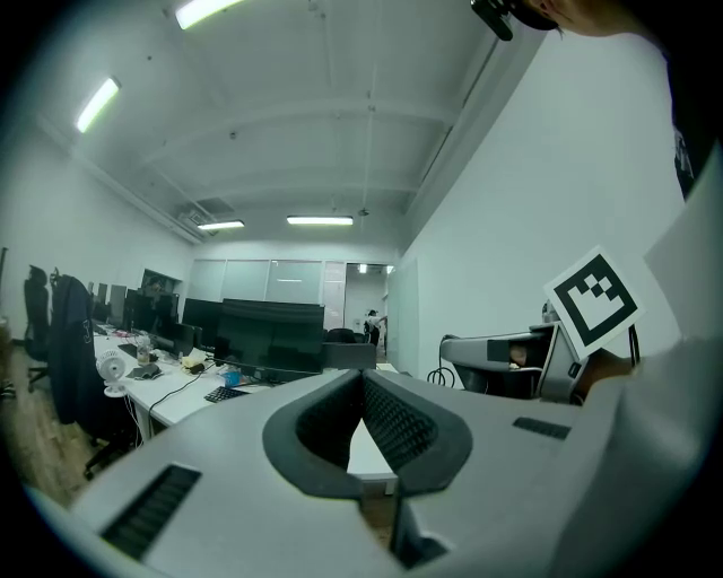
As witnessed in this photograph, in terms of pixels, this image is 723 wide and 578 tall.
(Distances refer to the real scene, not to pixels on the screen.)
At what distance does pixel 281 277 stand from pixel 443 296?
344.3cm

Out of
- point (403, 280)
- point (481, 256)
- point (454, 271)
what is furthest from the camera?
point (403, 280)

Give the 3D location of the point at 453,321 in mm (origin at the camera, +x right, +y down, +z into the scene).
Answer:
(1052, 386, 1813)

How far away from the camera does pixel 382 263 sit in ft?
13.362

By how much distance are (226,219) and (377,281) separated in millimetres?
4675

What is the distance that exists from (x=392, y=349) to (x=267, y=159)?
14.696 ft

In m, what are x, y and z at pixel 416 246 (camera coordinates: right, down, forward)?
(0.988, -0.755, 2.998)

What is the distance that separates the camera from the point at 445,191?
2.493 meters

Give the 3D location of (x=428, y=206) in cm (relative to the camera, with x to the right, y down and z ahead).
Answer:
(134.7, -166.3, 314.3)

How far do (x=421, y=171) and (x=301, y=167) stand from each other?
7.993ft

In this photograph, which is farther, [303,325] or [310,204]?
[310,204]

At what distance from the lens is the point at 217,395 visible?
0.589 m

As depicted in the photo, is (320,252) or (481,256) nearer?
(481,256)

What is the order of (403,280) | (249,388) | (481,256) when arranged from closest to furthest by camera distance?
(249,388), (481,256), (403,280)

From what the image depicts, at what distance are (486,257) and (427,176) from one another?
2428 mm

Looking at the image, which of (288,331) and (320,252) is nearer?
(288,331)

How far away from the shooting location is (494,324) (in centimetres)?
120.6

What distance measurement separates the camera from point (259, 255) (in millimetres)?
3876

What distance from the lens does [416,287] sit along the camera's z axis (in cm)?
292.6

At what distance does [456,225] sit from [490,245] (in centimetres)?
62.1

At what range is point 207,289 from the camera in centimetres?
366.8

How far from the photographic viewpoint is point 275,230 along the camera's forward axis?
4.018 meters

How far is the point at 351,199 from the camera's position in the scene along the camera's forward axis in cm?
386.9
